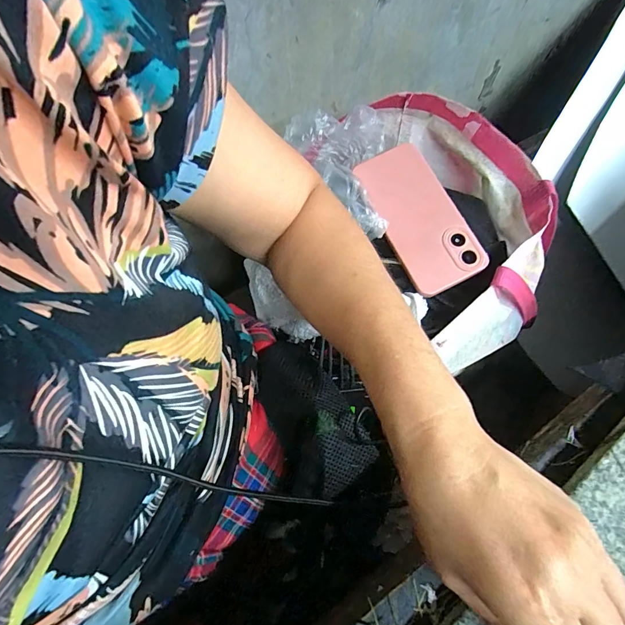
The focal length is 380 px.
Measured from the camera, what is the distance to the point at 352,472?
340mm

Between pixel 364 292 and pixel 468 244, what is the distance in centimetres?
18.7

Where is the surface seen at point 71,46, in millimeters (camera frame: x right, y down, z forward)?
(-85, -93, 144)

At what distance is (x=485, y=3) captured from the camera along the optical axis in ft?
1.850

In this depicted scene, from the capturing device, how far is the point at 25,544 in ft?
0.610

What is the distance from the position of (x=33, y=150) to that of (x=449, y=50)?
2.045ft

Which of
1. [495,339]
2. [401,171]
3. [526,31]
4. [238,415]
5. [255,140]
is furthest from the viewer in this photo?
[526,31]

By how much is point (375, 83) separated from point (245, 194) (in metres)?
0.417

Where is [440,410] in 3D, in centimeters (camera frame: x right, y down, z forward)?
(6.8, 5.2, 19.6)

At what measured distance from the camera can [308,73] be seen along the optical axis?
50.2cm

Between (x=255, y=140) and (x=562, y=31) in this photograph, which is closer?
(x=255, y=140)

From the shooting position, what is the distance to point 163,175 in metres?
0.194

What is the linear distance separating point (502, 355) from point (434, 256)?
340mm

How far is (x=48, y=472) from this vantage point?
0.620 ft

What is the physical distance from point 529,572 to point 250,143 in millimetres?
263

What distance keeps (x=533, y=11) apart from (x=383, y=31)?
0.988ft

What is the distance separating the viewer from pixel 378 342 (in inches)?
8.84

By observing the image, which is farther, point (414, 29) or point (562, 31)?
point (562, 31)

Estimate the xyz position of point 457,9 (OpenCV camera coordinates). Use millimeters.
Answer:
(203, -419, 537)

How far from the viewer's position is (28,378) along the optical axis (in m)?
0.173

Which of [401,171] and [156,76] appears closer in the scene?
[156,76]

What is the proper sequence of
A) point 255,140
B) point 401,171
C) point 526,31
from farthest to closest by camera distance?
point 526,31 → point 401,171 → point 255,140

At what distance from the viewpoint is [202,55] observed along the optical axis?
180 mm
